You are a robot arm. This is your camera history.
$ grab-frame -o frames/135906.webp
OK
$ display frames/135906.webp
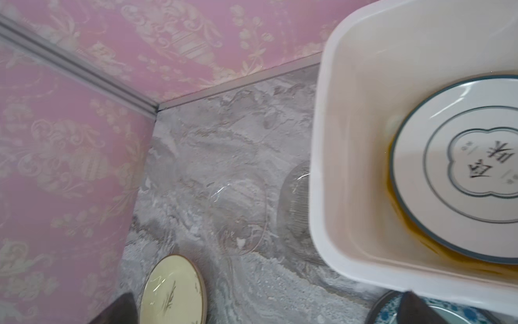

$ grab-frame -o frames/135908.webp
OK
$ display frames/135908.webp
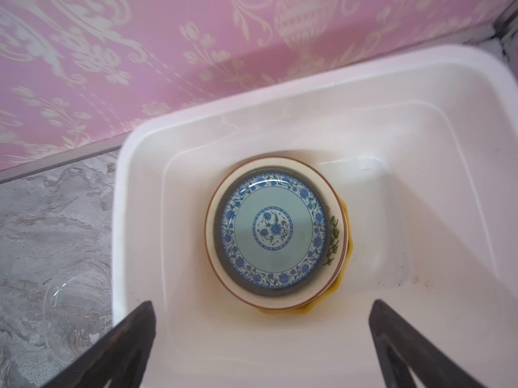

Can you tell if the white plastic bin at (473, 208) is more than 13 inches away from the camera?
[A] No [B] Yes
[A] No
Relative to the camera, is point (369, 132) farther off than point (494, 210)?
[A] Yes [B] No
[A] Yes
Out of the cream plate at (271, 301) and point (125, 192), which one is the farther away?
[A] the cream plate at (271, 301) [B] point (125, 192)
[A] the cream plate at (271, 301)
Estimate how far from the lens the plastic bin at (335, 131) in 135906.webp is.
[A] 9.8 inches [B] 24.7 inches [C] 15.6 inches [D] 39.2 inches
[A] 9.8 inches
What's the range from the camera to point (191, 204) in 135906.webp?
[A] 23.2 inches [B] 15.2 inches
[A] 23.2 inches
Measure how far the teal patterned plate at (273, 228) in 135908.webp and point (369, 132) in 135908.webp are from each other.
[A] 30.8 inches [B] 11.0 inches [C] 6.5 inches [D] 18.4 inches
[C] 6.5 inches
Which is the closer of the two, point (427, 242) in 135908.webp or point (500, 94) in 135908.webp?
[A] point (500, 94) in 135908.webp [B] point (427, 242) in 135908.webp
[A] point (500, 94) in 135908.webp
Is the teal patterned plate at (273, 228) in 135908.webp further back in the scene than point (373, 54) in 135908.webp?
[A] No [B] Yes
[A] No
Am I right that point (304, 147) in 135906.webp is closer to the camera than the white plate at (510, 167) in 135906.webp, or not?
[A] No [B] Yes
[A] No
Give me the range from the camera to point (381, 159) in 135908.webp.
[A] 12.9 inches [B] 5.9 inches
[A] 12.9 inches
